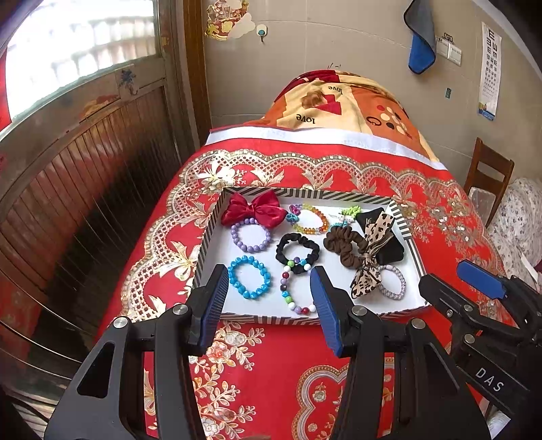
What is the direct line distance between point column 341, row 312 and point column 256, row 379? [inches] 7.5 in
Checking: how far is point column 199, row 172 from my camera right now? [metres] 0.455 m
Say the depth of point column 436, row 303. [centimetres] 9.5 cm
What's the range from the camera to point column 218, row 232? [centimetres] 32.9 cm
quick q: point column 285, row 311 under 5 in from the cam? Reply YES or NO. NO
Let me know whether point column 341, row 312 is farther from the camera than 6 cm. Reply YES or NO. YES
